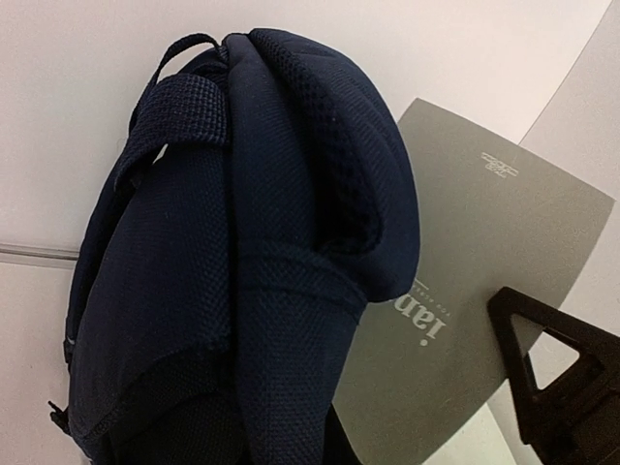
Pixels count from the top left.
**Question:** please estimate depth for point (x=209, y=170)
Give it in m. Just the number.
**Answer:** 0.079

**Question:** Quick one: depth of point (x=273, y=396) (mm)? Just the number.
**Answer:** 62

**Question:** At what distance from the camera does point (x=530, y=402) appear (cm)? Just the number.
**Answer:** 11.0

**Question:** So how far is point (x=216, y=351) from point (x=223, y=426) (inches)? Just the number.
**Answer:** 0.7

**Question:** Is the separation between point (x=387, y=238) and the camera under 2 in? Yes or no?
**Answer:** No.

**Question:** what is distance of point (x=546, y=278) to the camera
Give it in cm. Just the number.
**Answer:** 14.0

